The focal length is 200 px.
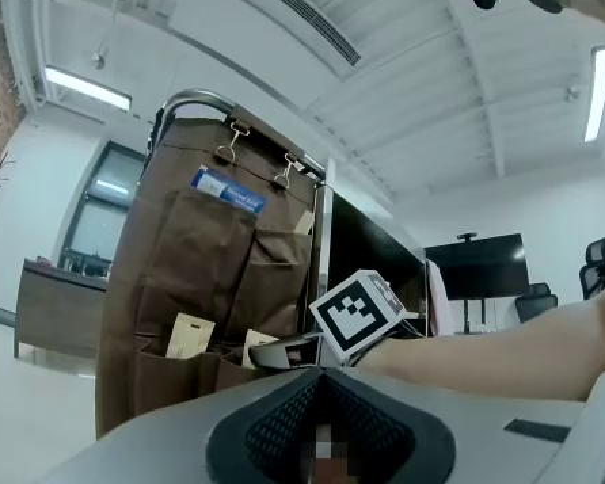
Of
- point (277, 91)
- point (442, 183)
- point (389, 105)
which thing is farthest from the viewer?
point (442, 183)

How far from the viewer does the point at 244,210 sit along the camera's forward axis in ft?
0.838

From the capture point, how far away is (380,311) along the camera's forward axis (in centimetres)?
17.4

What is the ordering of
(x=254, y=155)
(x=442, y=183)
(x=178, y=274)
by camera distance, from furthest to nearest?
1. (x=442, y=183)
2. (x=254, y=155)
3. (x=178, y=274)

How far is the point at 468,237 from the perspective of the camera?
2762mm

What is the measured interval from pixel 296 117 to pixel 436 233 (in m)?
3.173

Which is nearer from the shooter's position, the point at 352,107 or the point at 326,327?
the point at 326,327

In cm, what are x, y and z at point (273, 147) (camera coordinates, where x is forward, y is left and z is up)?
(35.4, 5.3, 16.9)

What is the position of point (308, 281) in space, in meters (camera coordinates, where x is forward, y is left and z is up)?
(0.362, -0.010, -0.070)

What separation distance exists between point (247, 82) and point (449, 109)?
2.465 m

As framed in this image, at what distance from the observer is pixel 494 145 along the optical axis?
7.439ft

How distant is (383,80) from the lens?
2010mm

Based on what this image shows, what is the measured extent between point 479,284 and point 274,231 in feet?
11.644

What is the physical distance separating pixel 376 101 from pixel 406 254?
2.493 m

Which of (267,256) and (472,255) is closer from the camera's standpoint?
(267,256)

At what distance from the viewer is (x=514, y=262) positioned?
214.3 centimetres

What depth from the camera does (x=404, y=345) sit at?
0.172 meters

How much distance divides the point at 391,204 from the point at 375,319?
4746 millimetres

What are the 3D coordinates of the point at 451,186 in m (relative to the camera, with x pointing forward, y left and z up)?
(3.460, -2.928, 1.200)

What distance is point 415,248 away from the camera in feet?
2.634

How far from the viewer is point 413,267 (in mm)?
910

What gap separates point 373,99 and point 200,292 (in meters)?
2.978

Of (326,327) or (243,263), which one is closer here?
(326,327)
